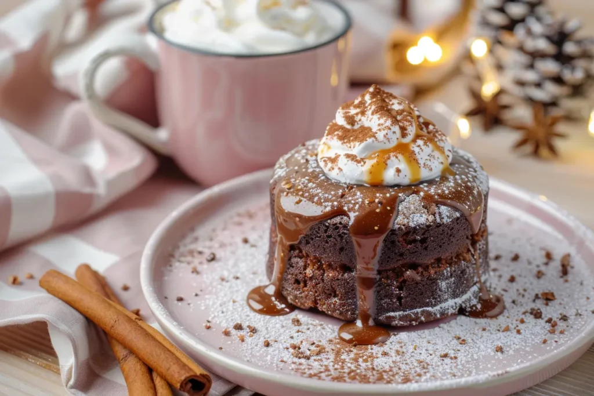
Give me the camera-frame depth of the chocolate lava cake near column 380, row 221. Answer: 36.8 centimeters
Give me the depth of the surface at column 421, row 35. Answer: 57.4 centimeters
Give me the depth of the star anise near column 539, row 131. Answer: 51.5 centimeters
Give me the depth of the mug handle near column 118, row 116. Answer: 48.7 centimeters
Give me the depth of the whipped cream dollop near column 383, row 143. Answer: 38.0 centimeters
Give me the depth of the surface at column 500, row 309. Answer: 38.9 centimeters
